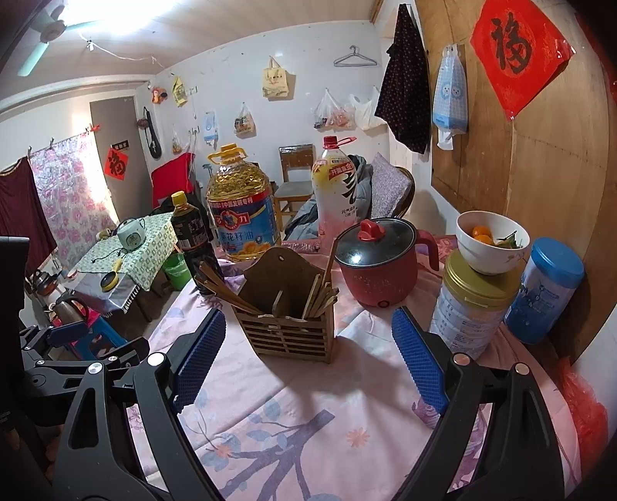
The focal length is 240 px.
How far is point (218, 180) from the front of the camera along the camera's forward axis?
0.519 m

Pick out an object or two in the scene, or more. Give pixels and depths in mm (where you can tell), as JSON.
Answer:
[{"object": "bowl", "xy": [491, 243]}, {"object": "red pot", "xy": [375, 266], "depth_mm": 383}, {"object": "tin", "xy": [472, 305], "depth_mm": 251}, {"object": "blue-capped can", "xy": [543, 289]}]

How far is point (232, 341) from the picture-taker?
0.435m

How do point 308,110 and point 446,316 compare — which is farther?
point 308,110

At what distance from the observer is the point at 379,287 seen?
41.0 cm

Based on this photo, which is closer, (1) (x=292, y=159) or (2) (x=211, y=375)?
(2) (x=211, y=375)

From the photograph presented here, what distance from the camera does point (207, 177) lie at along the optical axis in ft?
8.609

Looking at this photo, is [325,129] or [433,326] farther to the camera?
[325,129]

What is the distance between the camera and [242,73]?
6.403 feet

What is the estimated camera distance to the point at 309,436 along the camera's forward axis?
262 mm

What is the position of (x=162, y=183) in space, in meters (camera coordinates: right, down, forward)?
(-1.768, -0.762, 2.389)

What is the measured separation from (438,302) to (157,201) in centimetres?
290.7

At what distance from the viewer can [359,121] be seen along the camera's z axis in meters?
2.071

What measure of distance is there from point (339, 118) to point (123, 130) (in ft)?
8.414

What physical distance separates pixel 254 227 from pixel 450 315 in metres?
0.456

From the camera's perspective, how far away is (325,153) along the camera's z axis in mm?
503

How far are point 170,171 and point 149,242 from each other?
1.356 meters

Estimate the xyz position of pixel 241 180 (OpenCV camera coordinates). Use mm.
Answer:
(-157, -153, 517)
